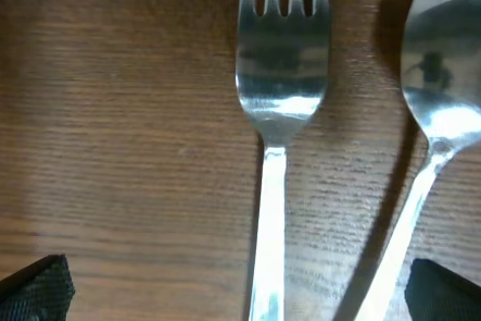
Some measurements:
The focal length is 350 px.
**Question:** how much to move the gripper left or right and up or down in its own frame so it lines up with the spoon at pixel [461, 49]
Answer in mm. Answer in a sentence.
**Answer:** To center the spoon at pixel [461, 49] on the tool axis, the gripper moves 64 millimeters right and 55 millimeters up.

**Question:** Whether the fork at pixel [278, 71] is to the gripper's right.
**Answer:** yes

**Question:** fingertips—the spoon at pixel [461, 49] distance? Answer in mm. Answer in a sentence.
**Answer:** Distance from the claw tips to the spoon at pixel [461, 49] is estimated at 89 millimeters.

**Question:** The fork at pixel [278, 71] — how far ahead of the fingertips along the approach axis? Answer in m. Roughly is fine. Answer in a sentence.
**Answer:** The forward offset of the fork at pixel [278, 71] from the gripper's fingertips along the tool axis is 0.03 meters.

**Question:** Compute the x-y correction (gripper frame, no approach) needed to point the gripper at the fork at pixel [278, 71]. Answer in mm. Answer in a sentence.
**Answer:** In the end effector's frame, pointing the fingers straight at the fork at pixel [278, 71] calls for a shift of 12 millimeters right and 48 millimeters up.

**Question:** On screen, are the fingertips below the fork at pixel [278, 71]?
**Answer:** Yes.

